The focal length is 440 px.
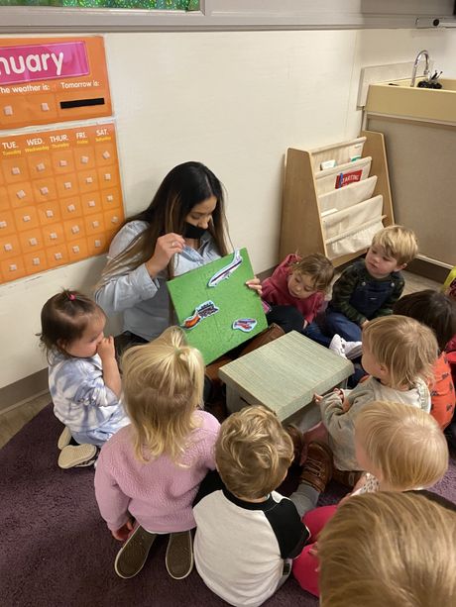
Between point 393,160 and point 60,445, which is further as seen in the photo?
point 393,160

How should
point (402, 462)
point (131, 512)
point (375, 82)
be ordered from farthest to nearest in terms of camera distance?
point (375, 82) → point (131, 512) → point (402, 462)

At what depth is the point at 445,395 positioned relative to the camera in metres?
1.42

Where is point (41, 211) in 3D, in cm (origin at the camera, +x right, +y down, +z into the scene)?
(-59, -29, 140)

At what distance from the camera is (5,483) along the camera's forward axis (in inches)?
54.3

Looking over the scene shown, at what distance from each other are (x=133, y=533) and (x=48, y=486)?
367 mm

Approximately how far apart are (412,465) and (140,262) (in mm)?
1044

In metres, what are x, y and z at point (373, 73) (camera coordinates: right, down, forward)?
(0.78, -1.24, 2.39)

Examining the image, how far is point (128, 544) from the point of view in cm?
117

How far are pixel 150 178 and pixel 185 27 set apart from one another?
0.52m

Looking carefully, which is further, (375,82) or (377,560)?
(375,82)

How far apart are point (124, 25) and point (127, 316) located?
98cm

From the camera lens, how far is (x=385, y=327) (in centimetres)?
117

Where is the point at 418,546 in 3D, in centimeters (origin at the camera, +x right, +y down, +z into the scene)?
(19, 24, 43)

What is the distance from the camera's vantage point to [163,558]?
46.7 inches

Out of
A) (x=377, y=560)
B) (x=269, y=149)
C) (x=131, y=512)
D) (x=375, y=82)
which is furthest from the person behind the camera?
(x=375, y=82)

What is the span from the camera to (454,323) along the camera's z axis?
1.38 meters

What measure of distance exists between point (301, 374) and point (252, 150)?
109cm

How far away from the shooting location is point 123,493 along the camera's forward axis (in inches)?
41.8

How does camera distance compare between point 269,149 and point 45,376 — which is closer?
point 45,376

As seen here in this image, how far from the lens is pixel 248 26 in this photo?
1.71 meters

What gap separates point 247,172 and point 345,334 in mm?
849

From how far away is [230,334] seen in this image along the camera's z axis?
1.67 meters
